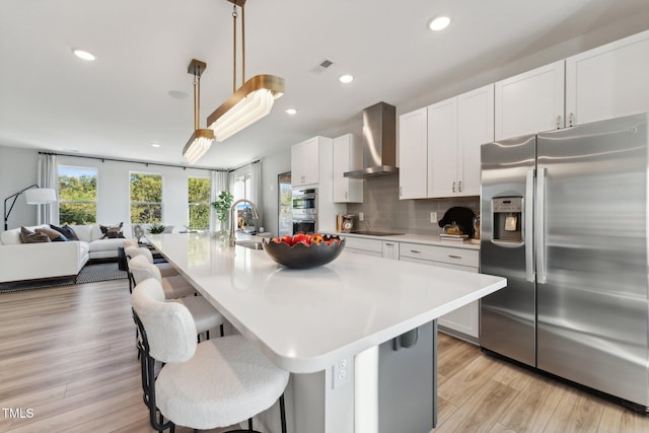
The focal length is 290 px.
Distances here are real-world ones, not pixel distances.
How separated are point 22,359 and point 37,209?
5.74m

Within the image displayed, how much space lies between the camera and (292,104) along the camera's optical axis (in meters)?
3.63

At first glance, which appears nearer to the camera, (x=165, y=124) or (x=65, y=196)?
(x=165, y=124)

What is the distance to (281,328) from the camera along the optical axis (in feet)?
2.26

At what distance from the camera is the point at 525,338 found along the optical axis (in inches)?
77.9

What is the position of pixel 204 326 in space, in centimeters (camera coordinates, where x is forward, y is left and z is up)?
(142, 60, -54)

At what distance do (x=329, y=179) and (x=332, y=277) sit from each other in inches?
119

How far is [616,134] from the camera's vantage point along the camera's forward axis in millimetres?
1633

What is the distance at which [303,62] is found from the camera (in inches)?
103

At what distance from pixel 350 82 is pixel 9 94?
154 inches

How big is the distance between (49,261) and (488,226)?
5.68 metres

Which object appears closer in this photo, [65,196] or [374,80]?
[374,80]

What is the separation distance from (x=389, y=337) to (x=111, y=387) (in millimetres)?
2052

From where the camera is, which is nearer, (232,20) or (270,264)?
(270,264)

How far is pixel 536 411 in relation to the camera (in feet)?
5.33

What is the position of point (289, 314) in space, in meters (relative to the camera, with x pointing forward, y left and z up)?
(0.78, 0.09, -0.27)

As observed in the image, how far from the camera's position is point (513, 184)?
2.06 m

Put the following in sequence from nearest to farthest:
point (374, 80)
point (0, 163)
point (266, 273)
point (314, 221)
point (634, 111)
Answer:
point (266, 273)
point (634, 111)
point (374, 80)
point (314, 221)
point (0, 163)

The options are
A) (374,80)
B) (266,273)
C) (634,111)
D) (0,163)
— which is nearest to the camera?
(266,273)

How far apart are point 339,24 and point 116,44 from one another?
5.94 ft

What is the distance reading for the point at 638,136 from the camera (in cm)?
156

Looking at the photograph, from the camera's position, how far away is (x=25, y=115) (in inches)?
156

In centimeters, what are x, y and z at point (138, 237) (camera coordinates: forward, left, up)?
(616, 400, -46)
